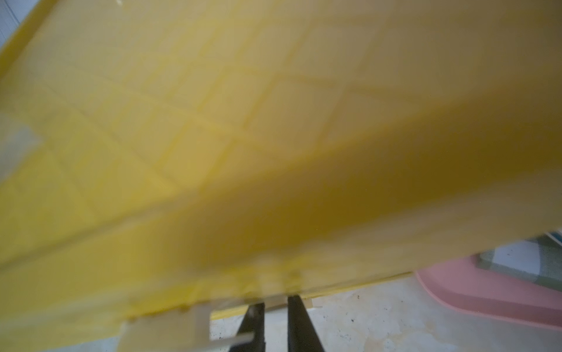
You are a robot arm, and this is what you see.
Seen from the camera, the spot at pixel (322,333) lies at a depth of 8 inches.
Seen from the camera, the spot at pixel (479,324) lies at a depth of 6 inches.
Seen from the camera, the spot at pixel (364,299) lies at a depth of 8 inches.
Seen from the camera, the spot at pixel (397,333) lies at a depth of 7 inches.
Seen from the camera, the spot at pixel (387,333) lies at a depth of 7 inches.
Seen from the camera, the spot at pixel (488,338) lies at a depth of 6 inches.
